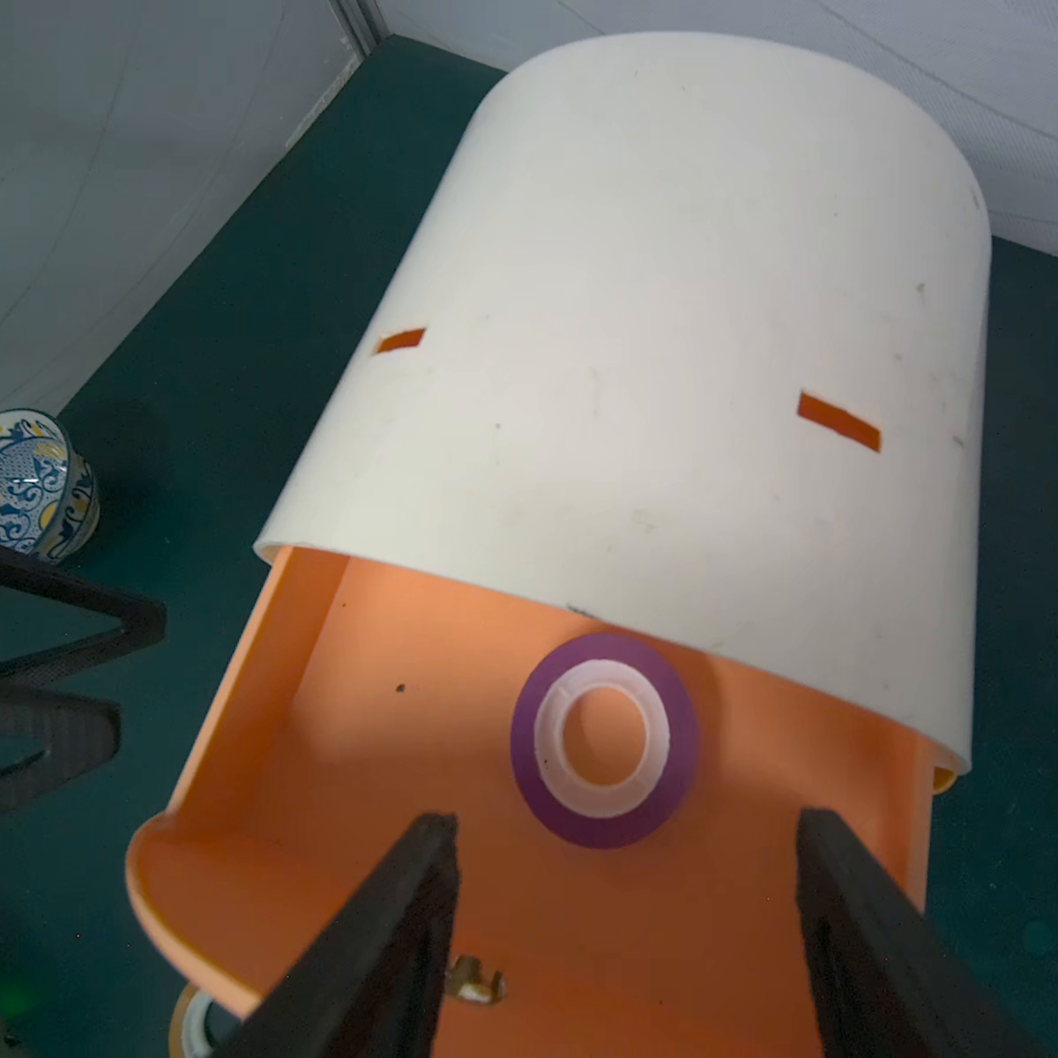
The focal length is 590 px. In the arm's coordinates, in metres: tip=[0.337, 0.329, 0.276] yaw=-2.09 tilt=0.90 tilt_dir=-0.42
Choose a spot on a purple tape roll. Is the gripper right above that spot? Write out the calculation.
Purple tape roll: pixel (602, 659)
Going straight down, the gripper lands at: (657, 841)
Gap right in the picture ≈ -0.015 m
Gap up in the picture ≈ 0.046 m
Picture right, in the arm's axes = (cos(yaw), sin(yaw)) = (cos(-2.09), sin(-2.09)) = (-0.496, -0.868)
Picture up, in the arm's axes = (-sin(yaw), cos(yaw)) = (0.868, -0.496)
Move = gap right × picture right + gap up × picture up = -0.015 × (-0.496, -0.868) + 0.046 × (0.868, -0.496) = (0.047, -0.010) m
Target = tip + move = (0.337, 0.329) + (0.047, -0.010) = (0.384, 0.319) m
Distance to move = √(0.047² + (-0.010)²) = 0.048 m
Lined up (within 0.02 m)? 0.048 ≥ 0.02, so no
